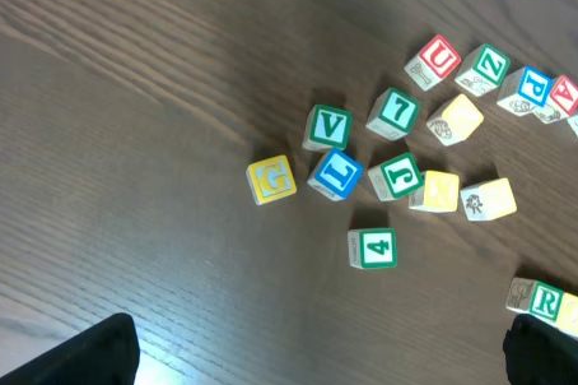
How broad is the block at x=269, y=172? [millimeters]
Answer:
32 millimeters
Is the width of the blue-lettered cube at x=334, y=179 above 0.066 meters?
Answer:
nope
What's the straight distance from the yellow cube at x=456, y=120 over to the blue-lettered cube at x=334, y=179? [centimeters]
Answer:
11.9 centimeters
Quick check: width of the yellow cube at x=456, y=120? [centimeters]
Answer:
4.1 centimeters
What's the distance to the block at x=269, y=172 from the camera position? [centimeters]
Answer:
30.9 centimeters
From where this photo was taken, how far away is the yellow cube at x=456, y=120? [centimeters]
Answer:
34.9 centimeters
